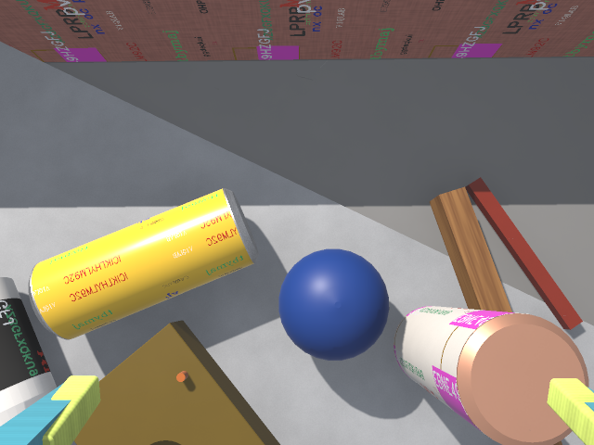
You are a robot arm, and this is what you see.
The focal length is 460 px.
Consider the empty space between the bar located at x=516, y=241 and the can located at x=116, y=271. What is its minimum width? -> 155 mm
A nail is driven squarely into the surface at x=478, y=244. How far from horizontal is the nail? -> 90°
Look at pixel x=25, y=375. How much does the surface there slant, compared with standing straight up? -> 29°
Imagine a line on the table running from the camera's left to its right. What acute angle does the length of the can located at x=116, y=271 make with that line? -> 23°
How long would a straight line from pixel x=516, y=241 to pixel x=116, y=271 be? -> 262 mm
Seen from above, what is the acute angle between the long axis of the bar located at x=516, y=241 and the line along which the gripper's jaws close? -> 58°
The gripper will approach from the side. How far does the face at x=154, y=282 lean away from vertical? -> 52°
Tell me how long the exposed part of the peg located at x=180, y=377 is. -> 8 mm
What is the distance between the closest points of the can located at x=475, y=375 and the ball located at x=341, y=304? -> 14 mm
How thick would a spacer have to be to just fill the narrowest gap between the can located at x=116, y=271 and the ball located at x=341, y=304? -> 22 mm
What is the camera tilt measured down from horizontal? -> 81°
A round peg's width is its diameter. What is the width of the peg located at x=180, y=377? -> 5 mm
